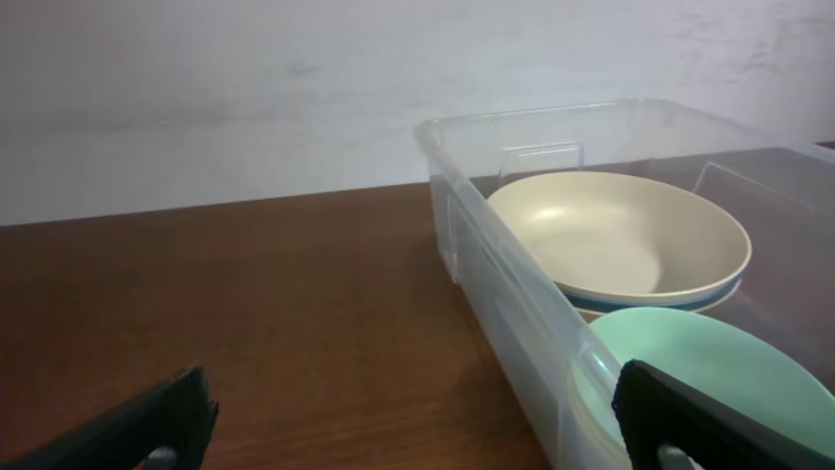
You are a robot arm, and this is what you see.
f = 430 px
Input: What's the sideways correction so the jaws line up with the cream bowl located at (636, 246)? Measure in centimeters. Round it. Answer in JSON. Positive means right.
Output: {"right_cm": 21}
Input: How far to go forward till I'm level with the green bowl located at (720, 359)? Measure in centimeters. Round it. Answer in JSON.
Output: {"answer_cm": 12}
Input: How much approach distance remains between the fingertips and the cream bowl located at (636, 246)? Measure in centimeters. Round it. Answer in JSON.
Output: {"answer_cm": 28}
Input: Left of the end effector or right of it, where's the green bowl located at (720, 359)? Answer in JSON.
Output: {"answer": "right"}
